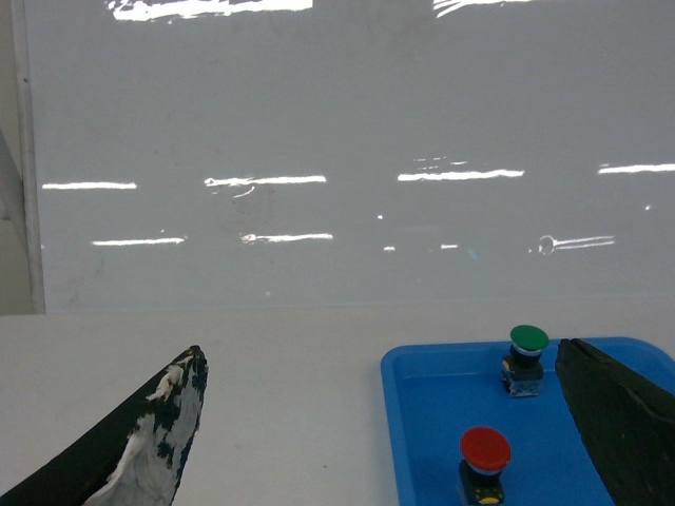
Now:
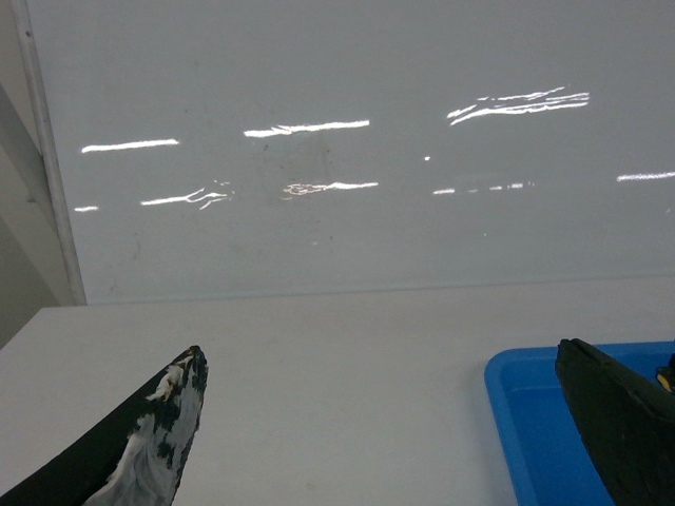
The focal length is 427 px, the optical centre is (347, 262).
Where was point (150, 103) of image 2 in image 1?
[125, 144]
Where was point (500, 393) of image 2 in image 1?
[389, 375]
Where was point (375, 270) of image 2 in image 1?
[307, 291]
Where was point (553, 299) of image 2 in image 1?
[445, 317]
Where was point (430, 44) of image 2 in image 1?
[355, 117]
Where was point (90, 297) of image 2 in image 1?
[49, 307]
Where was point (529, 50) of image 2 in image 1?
[428, 126]
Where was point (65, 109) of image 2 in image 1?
[50, 143]
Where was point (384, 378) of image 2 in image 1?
[305, 371]
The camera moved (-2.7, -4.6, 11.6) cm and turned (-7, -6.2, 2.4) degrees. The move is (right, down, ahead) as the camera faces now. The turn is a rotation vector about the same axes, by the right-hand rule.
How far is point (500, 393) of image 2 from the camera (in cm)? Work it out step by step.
In image 1: (389, 375)
Lens distortion: small
Without the rotation = (389, 375) rotated by (7, 6.2, -2.4) degrees = (438, 319)
Disparity in y = 319 - 393 = -74 px
Pixels from centre = 319 - 262 = 57 px
Depth = (focal length * move down - pixels from centre * move ahead) / disparity = (427 * (-4.6) - 57 * 11.6) / (-74) = (-1964.2 - 661.2) / (-74) = -2625.4 / (-74) = 35.5 cm
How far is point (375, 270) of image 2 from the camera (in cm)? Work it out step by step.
In image 1: (307, 291)
Lens distortion: small
Without the rotation = (307, 291) rotated by (7, 6.2, -2.4) degrees = (354, 239)
Disparity in y = 239 - 270 = -31 px
Pixels from centre = 239 - 262 = -23 px
Depth = (focal length * move down - pixels from centre * move ahead) / disparity = (427 * (-4.6) - (-23) * 11.6) / (-31) = (-1964.2 - (-266.8)) / (-31) = -1697.4 / (-31) = 54.8 cm
